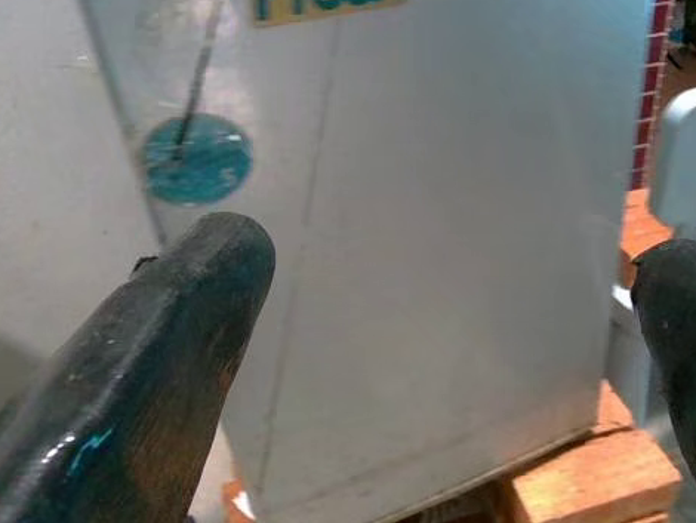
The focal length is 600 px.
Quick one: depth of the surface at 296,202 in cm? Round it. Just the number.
45
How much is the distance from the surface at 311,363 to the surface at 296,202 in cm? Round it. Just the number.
16
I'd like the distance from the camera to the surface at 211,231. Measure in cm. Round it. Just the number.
10
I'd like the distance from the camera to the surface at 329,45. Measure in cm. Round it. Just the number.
40
